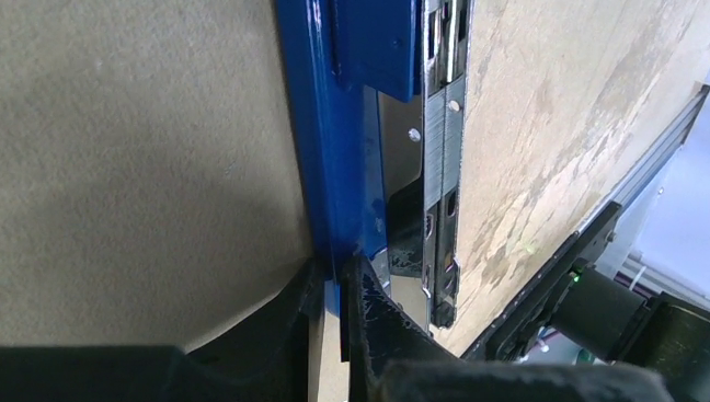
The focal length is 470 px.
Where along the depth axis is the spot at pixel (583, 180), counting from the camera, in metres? 0.34 metres, roughly.
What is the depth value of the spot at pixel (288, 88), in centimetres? 11 centimetres, roughly.
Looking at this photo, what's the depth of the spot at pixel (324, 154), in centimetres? Estimated at 12 centimetres.
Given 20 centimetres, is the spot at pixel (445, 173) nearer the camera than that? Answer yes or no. Yes
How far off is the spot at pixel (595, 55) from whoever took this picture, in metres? Around 0.24 metres.
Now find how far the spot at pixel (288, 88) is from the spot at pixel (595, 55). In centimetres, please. About 20 centimetres.
